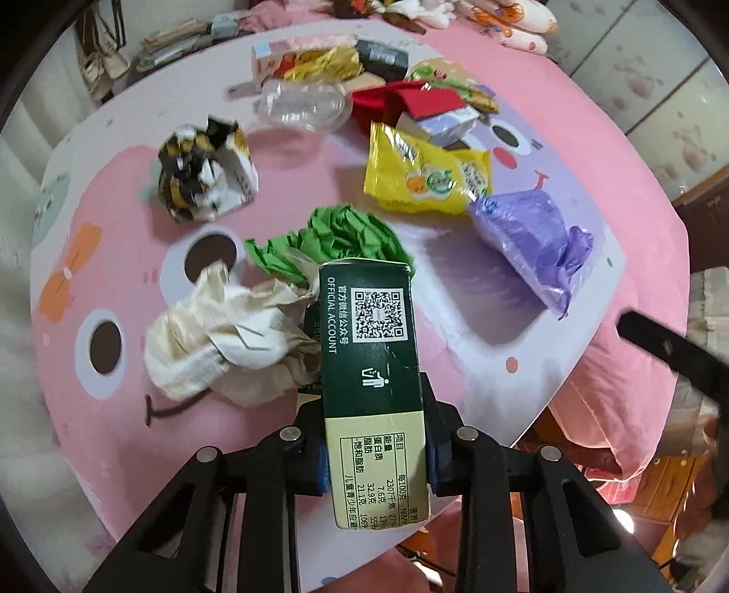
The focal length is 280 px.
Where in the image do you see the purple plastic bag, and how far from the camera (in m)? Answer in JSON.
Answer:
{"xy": [533, 242], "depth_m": 0.200}

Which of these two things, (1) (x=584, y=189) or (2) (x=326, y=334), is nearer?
(2) (x=326, y=334)

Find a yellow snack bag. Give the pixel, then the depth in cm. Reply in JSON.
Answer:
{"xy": [424, 171], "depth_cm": 21.1}

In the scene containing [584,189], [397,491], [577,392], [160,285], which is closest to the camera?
[397,491]

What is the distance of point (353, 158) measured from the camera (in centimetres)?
23.4

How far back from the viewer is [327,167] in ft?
0.741

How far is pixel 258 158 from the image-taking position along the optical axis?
0.705 ft

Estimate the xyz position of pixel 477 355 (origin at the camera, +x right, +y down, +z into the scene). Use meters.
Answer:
(0.080, 0.035, 0.213)

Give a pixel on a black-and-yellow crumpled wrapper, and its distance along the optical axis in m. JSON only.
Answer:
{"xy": [205, 171], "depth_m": 0.158}

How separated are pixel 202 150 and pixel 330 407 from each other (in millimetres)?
202

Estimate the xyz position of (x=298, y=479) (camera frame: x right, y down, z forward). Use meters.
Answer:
(-0.021, 0.045, 0.065)

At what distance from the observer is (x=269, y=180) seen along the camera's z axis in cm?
21.2

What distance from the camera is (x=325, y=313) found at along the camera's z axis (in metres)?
0.084

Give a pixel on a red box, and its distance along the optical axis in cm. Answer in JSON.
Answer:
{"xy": [410, 103], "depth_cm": 20.4}

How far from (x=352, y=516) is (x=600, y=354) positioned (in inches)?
23.26

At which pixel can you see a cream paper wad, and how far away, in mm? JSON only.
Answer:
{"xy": [228, 342], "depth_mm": 106}

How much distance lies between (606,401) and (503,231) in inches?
20.49

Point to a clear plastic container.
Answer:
[303,105]

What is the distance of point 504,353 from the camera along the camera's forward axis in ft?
0.718

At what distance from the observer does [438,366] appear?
8.03 inches

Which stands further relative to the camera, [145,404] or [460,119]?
[460,119]

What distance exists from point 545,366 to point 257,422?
0.808 feet

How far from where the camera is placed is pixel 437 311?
214 millimetres
